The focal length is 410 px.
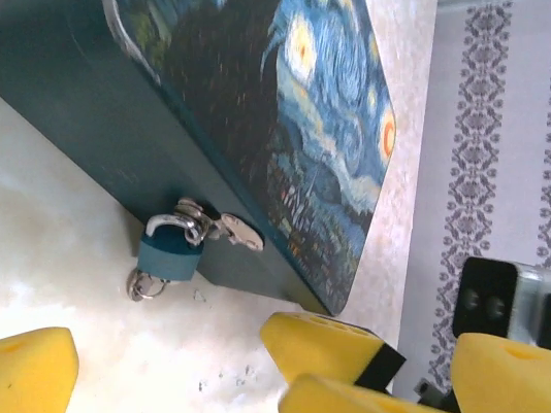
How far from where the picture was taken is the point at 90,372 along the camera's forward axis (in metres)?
0.164

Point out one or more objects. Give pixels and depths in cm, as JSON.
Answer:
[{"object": "padlock", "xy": [170, 254], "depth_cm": 15.7}, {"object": "key", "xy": [144, 284], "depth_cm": 18.5}, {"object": "hasp", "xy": [234, 229], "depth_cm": 13.7}, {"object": "Starry Night box", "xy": [279, 87], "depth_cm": 13.1}]

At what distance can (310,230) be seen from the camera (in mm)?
159

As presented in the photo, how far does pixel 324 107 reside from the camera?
16.1cm

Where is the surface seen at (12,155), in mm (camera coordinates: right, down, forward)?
(-88, -17, 132)

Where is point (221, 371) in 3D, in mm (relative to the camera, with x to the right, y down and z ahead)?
(-32, 98, 242)

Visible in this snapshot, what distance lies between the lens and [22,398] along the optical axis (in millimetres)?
73

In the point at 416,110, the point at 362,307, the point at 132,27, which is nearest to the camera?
the point at 132,27

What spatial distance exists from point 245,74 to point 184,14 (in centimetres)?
2.6

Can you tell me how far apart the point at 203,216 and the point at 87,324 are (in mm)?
71

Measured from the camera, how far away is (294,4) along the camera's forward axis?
0.135 metres

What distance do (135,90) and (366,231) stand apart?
6.13 inches

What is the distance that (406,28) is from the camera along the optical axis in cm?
52.7

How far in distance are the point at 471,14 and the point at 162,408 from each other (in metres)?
0.797

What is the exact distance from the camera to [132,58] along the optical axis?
83 mm

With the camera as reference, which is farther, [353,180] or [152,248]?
[353,180]

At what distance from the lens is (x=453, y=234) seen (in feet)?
2.246

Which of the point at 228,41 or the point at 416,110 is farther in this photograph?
the point at 416,110
